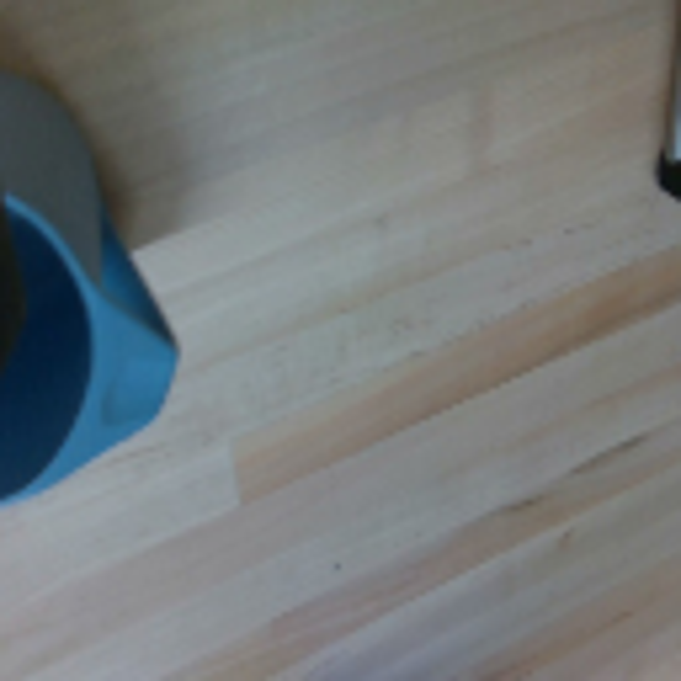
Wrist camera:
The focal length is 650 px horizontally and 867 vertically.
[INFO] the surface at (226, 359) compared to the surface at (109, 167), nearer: surface at (109, 167)
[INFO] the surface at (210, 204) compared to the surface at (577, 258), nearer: surface at (210, 204)
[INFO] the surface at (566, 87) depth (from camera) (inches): 14.1
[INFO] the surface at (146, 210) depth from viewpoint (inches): 12.7
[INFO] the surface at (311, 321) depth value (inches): 14.4
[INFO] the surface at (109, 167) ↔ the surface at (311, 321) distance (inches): 4.7
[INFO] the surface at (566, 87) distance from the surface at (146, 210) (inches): 8.9
